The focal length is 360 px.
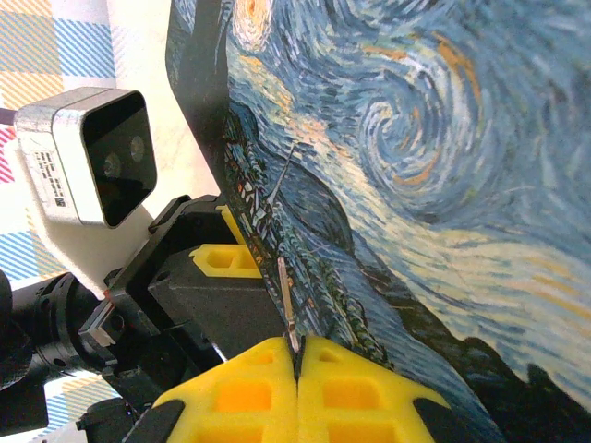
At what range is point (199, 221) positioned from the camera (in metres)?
0.172

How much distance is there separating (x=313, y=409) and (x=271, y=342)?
27mm

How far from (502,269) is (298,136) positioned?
0.173ft

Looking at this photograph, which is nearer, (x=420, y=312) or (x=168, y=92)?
(x=420, y=312)

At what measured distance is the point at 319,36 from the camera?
0.245 ft

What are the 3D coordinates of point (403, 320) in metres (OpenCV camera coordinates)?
(0.021, 0.019, 0.069)

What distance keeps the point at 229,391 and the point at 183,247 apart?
0.105 meters

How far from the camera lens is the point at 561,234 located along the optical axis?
0.044 meters

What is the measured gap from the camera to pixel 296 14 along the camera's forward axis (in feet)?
0.259

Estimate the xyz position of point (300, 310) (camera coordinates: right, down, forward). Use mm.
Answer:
(3, 24, 100)

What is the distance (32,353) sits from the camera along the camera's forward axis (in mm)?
177

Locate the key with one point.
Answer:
(287,305)

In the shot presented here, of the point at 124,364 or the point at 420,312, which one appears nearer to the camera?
the point at 420,312

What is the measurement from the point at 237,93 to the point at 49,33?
2.204 feet

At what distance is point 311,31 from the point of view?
0.250ft

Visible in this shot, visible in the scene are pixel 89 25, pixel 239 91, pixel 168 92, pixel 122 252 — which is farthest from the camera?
pixel 89 25

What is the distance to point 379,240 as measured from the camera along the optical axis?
71 mm

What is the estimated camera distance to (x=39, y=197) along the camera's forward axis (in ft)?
0.422
